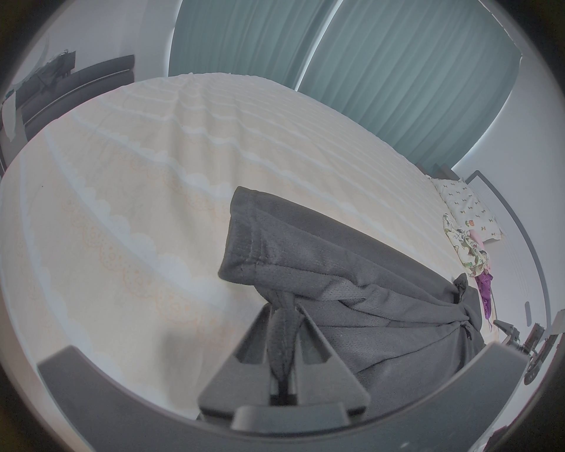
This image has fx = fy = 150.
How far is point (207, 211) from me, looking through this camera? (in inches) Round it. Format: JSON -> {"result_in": 4}
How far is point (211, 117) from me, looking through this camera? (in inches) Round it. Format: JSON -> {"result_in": 8}
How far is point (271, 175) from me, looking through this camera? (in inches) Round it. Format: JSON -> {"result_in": 7}
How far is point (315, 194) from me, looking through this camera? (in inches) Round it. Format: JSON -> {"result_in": 7}
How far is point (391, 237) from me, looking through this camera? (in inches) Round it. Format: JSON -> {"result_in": 8}
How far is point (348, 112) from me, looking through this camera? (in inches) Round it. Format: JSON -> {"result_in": 44}
